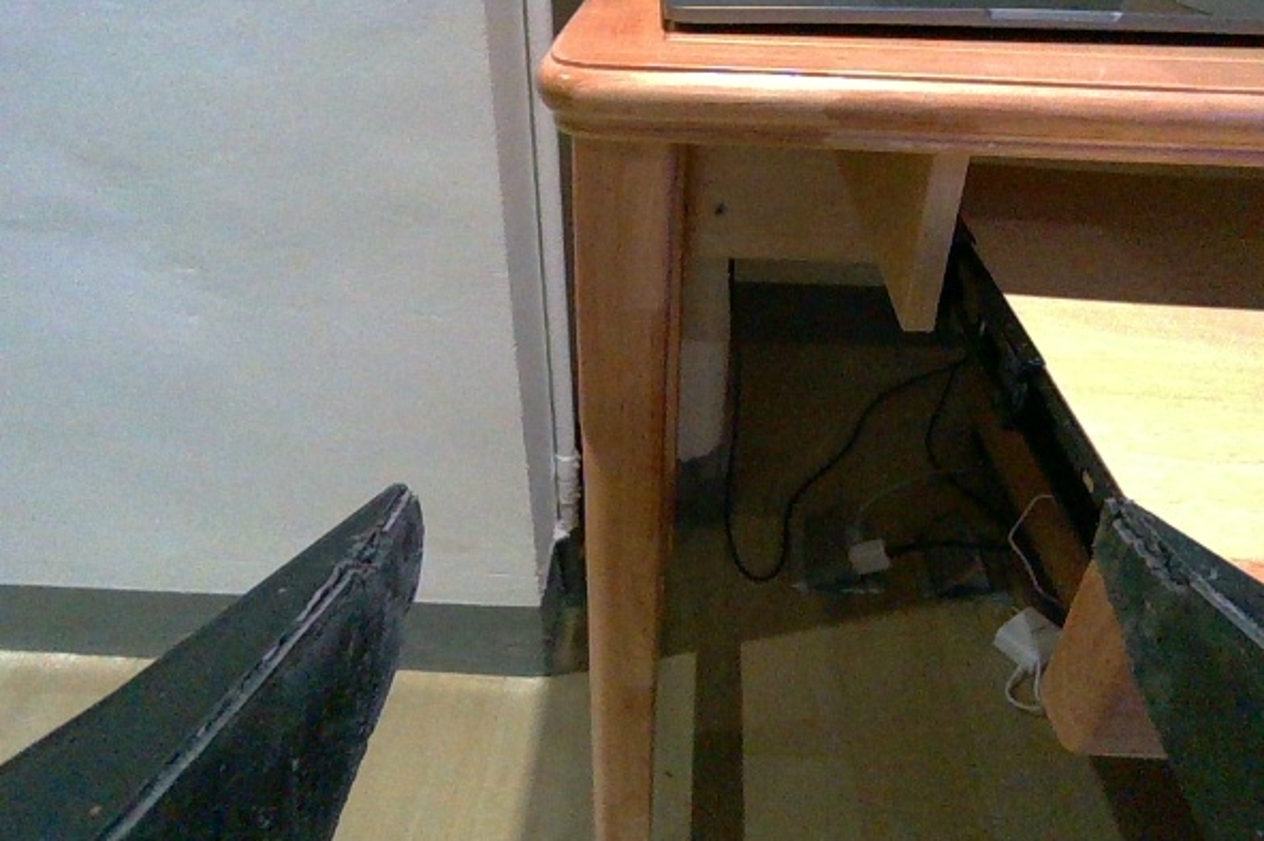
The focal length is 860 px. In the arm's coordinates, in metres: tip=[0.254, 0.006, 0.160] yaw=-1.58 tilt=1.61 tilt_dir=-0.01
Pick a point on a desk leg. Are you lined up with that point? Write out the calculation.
Desk leg: pixel (633, 459)
Where the gripper would land if it went straight down: below the picture
Gap right in the picture ≈ -0.025 m
Gap up in the picture ≈ 0.243 m
Picture right, in the arm's axes = (cos(yaw), sin(yaw)) = (cos(-1.58), sin(-1.58)) = (-0.009, -1.000)
Picture up, in the arm's axes = (-sin(yaw), cos(yaw)) = (1.000, -0.009)
Move = gap right × picture right + gap up × picture up = -0.025 × (-0.009, -1.000) + 0.243 × (1.000, -0.009) = (0.243, 0.023) m
New position = tip + move = (0.254, 0.006) + (0.243, 0.023) = (0.497, 0.029) m
Distance to move = √(0.243² + 0.023²) = 0.244 m
Lined up (within 0.02 m)? 0.244 ≥ 0.02, so no
